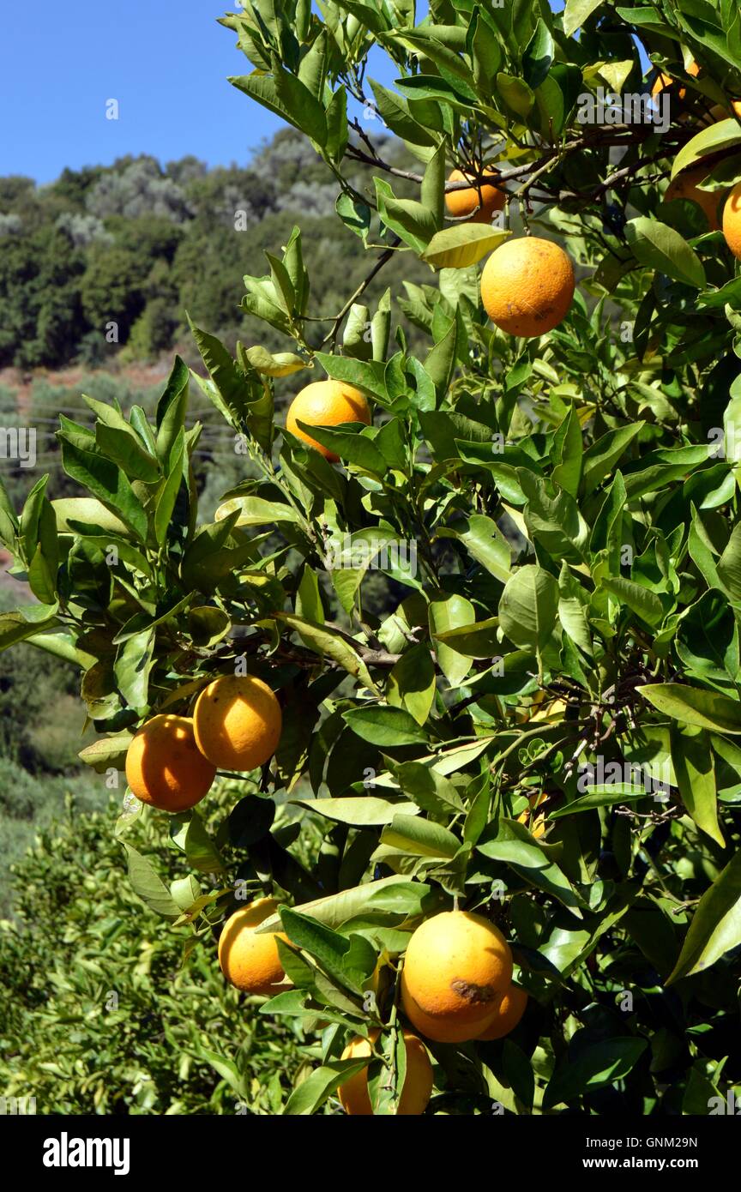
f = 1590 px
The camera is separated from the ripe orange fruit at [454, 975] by 35 in.
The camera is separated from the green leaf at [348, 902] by 39 in.
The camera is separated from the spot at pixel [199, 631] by 41 in.
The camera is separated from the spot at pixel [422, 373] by 43 in.
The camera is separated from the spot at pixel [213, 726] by 40 in.
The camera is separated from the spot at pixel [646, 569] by 37 in.
